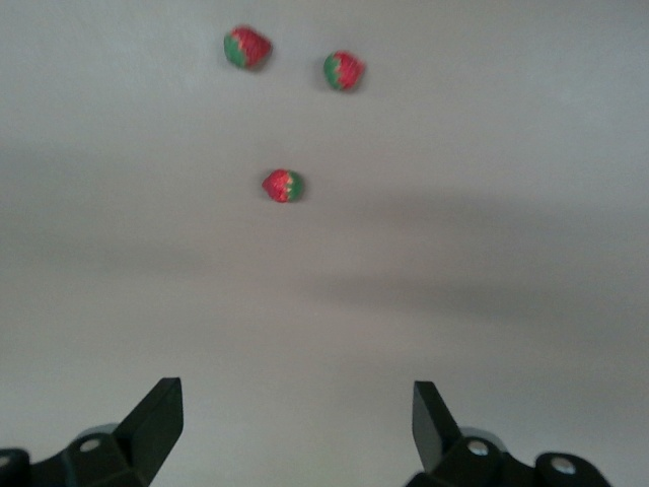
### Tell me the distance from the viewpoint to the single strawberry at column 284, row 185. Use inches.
14.4

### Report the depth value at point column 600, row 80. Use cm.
35.3

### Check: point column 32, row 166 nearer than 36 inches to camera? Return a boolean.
True

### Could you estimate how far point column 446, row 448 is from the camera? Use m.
0.111

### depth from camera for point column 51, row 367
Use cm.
46.8

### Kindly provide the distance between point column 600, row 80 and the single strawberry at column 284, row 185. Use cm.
30.3

